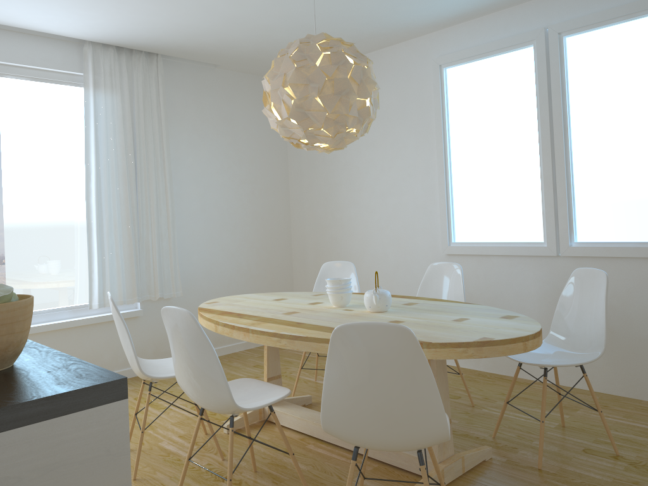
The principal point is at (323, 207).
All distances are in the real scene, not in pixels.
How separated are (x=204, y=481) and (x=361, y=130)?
6.24 ft

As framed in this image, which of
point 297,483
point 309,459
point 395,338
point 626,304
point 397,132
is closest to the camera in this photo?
point 395,338

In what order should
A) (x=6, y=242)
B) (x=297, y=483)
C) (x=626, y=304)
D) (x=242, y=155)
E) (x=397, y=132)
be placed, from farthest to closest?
(x=242, y=155), (x=397, y=132), (x=6, y=242), (x=626, y=304), (x=297, y=483)

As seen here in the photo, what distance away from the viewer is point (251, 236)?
5.51m

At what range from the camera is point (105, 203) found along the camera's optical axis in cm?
442

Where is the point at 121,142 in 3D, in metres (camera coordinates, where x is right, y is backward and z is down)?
(-1.64, -4.54, -0.53)

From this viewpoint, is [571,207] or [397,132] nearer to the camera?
[571,207]

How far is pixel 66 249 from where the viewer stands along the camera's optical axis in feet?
14.4

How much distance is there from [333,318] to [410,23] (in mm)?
2576

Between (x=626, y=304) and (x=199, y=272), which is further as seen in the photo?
(x=199, y=272)

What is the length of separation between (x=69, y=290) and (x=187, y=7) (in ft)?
7.68

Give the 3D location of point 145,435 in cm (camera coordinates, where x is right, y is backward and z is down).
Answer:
(-105, -331, 134)

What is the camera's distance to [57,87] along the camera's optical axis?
14.4ft

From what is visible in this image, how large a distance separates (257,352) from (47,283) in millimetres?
1954

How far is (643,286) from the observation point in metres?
3.49

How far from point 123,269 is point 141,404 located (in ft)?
3.62

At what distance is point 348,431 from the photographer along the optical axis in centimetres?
187

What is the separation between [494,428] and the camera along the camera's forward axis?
10.4 feet

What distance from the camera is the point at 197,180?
512 cm

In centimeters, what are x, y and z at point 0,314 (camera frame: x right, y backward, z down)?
(-64, -111, 21)

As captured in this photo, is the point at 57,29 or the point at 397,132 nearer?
the point at 57,29

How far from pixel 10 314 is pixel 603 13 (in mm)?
3740

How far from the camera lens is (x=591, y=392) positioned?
2.80 metres
